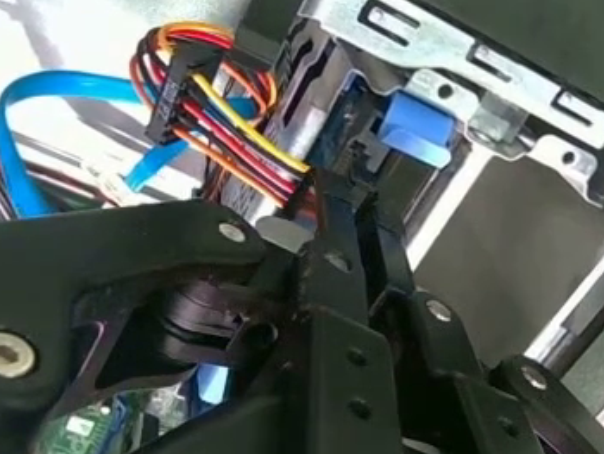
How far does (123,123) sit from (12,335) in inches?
10.18

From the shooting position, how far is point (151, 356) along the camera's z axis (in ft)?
0.346

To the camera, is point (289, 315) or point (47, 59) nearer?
point (289, 315)

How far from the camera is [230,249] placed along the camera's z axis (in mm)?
112

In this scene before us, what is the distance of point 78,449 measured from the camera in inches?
15.21

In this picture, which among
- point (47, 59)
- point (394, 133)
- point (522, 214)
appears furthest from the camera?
point (47, 59)

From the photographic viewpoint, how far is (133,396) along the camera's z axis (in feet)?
1.206

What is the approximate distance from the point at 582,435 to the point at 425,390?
2.6 cm

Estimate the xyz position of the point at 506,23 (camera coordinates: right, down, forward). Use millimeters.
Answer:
(40, -40, 135)

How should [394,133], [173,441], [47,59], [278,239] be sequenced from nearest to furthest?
[173,441], [278,239], [394,133], [47,59]

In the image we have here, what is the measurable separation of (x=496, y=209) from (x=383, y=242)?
0.134 m

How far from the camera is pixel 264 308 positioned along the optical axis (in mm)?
113

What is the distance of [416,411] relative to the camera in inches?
4.21

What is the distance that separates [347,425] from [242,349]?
3.8 centimetres

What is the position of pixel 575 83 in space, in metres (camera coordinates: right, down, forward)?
(0.056, -0.029, 0.141)

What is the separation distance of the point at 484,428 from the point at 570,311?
0.098 metres

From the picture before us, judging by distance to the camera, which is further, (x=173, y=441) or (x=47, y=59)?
(x=47, y=59)

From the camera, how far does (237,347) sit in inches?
4.38

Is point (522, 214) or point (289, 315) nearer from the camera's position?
point (289, 315)

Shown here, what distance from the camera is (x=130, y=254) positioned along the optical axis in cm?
9.4

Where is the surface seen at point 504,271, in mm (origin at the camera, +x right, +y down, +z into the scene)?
(71, 16, 239)

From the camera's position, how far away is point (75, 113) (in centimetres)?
31.3

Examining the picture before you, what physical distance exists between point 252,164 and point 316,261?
0.162 ft
